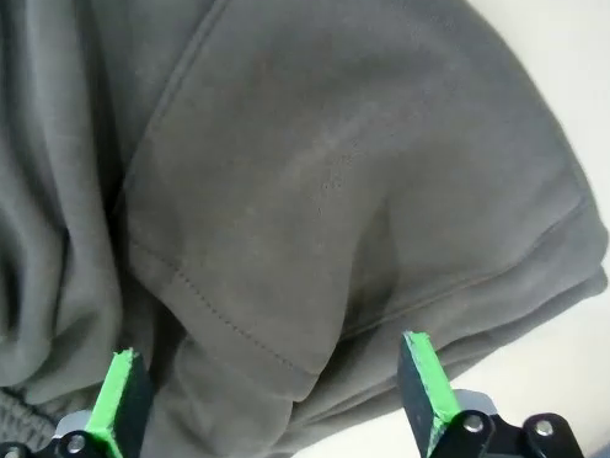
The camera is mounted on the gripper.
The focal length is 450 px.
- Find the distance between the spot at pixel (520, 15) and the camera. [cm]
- About 14.9cm
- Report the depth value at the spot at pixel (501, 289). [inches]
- About 5.6in
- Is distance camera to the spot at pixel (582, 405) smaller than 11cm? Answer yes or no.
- No
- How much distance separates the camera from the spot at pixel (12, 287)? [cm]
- About 12.3cm
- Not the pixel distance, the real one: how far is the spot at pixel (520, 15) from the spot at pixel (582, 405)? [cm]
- About 25.4cm
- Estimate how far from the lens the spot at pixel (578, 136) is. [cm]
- About 17.1cm
